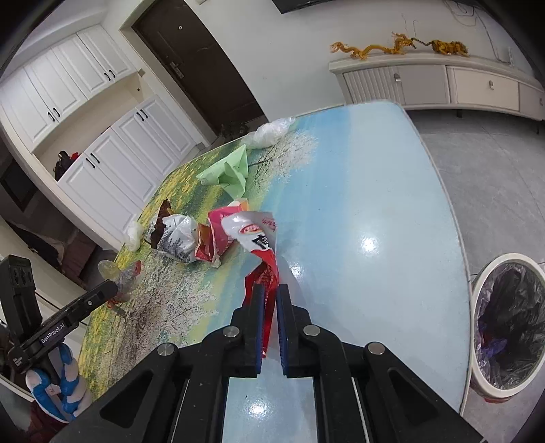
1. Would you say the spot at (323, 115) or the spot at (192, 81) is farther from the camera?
The spot at (192, 81), it's more distant.
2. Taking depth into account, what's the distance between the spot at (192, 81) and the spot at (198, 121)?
Around 50.1 cm.
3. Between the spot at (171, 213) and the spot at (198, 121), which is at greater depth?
My answer is the spot at (198, 121).
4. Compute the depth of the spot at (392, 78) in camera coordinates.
65.8 cm.
